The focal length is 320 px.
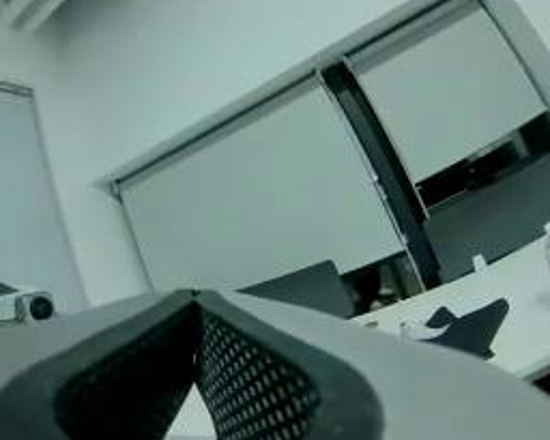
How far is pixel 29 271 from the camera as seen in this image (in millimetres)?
1107

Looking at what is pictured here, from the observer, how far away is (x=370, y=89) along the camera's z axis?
4.416 ft

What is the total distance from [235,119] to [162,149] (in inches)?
15.49

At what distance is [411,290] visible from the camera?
1.42 metres

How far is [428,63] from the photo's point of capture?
1273 millimetres

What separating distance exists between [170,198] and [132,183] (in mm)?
260

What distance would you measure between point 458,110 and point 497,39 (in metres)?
0.37

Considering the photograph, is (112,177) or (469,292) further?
(112,177)

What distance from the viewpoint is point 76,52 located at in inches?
58.60

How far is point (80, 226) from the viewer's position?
138.9 centimetres

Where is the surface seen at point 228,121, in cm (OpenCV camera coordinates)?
(-21.1, -46.2, 147.0)

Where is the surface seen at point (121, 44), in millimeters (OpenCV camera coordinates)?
(-808, -923, 1417)

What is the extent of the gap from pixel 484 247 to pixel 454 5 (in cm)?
100.7

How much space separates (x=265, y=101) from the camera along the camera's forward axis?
1419 millimetres

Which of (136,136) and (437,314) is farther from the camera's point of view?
(136,136)

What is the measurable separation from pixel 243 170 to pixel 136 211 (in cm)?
64.6

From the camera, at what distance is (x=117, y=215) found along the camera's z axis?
1.63 meters

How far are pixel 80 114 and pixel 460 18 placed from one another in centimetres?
199.2

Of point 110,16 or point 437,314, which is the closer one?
point 437,314

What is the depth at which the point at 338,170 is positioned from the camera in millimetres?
1392

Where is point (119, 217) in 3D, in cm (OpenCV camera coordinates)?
(-82.8, 1.6, 163.2)
